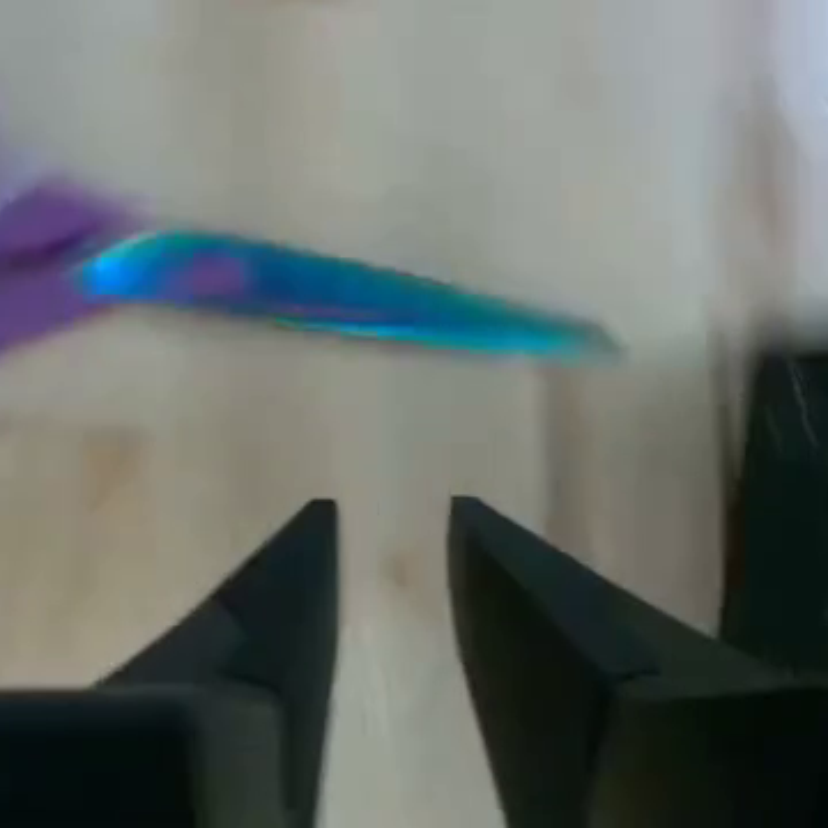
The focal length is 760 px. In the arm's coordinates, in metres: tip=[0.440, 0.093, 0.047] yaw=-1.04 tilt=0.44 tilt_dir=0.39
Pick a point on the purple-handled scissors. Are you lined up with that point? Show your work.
Purple-handled scissors: at (1, 277)
Going straight down, the gripper lands at: (370, 519)
Gap right in the picture ≈ -0.078 m
Gap up in the picture ≈ 0.051 m
Picture right, in the arm's axes = (cos(yaw), sin(yaw)) = (cos(-1.04), sin(-1.04)) = (0.506, -0.862)
Picture up, in the arm's axes = (-sin(yaw), cos(yaw)) = (0.862, 0.506)
Move = gap right · picture right + gap up · picture up = -0.078 · (0.506, -0.862) + 0.051 · (0.862, 0.506) = (0.004, 0.093) m
New position = tip + move = (0.440, 0.093) + (0.004, 0.093) = (0.444, 0.186) m
Distance to move = √(0.004² + 0.093²) = 0.093 m
Lined up (within 0.02 m)? 0.093 ≥ 0.02, so no
